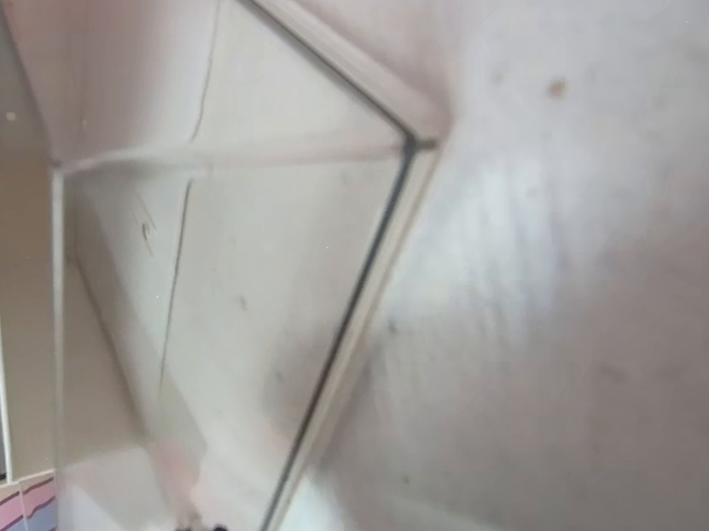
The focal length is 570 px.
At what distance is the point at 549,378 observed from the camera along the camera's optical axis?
6.8cm

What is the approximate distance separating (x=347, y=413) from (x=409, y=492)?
15 mm

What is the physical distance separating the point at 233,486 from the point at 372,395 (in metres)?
0.065

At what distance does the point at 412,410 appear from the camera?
86mm

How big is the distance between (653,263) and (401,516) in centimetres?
5.2

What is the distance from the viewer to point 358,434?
97mm

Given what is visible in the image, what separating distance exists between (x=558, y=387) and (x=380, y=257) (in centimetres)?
2.8

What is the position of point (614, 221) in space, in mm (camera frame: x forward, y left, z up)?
(60, -23, 4)

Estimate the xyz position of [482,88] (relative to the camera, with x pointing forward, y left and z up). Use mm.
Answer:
(68, -13, 18)

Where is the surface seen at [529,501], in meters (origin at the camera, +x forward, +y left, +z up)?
(0.072, -0.019, -0.025)

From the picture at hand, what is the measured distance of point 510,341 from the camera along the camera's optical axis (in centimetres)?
7.1

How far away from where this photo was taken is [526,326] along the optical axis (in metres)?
0.069

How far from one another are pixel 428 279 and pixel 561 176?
2.2cm

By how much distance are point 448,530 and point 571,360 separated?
3.2 centimetres

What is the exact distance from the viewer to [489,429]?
7.6 centimetres

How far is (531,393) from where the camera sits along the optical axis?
7.0 centimetres

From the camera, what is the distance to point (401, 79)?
0.250 ft

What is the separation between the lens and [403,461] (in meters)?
0.089
